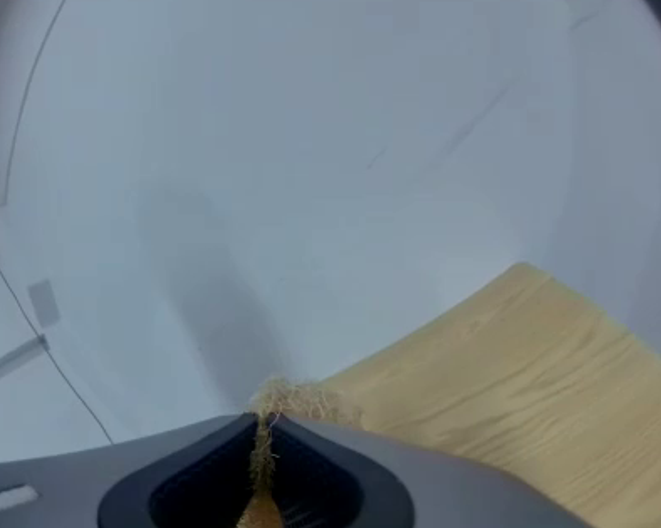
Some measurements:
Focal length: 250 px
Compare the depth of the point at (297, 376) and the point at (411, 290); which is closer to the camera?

point at (411, 290)

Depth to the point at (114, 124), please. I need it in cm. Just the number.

44.9

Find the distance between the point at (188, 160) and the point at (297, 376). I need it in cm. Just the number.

56.6

